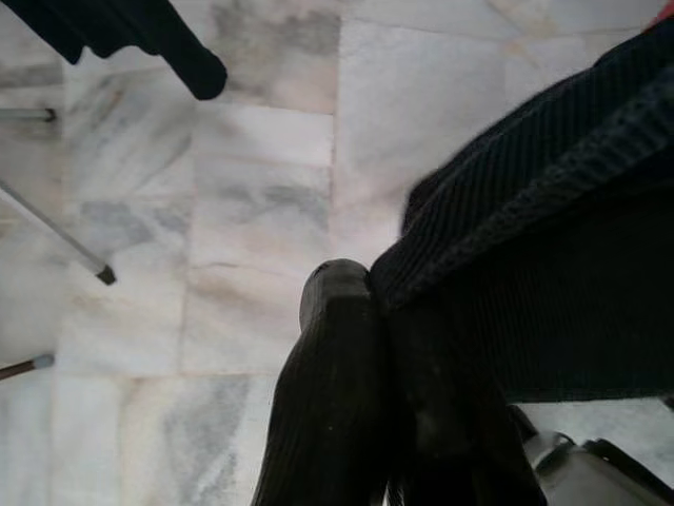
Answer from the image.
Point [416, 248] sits 7.0 centimetres from the camera.
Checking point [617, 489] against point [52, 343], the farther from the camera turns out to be point [52, 343].
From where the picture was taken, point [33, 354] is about 83.2 centimetres away.
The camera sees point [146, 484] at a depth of 73.8 centimetres.
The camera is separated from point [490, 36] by 83.3 centimetres.
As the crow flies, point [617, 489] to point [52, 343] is 93.0 centimetres.
